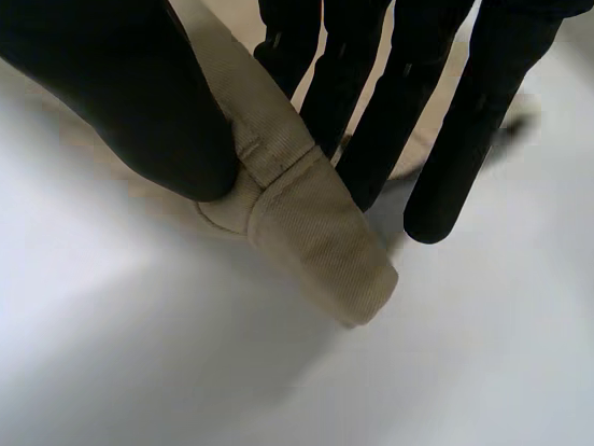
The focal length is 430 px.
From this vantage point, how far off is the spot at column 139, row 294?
19.3 cm

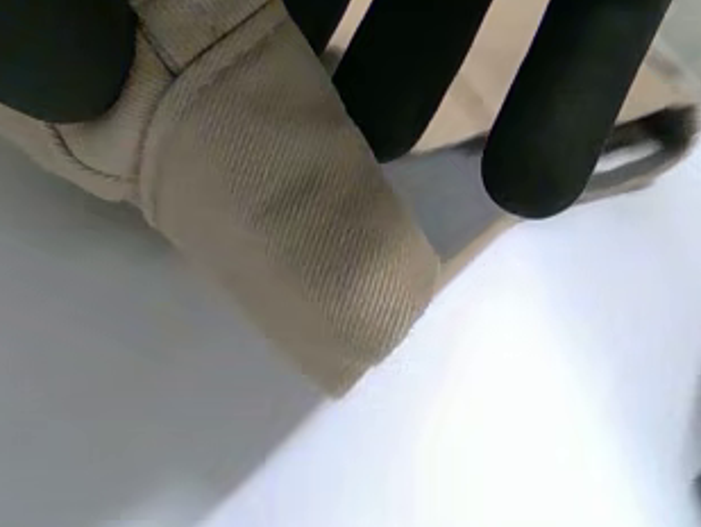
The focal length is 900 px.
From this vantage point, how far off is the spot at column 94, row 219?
18.2 cm

